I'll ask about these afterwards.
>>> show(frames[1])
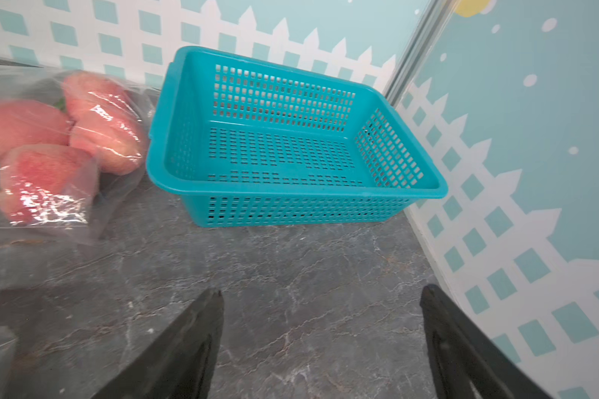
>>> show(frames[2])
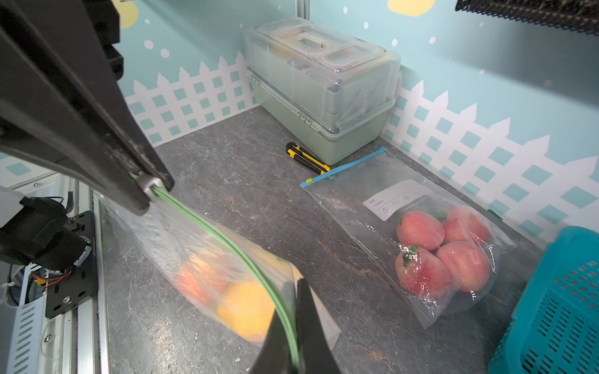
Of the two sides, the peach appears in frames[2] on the right.
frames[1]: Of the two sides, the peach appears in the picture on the left.
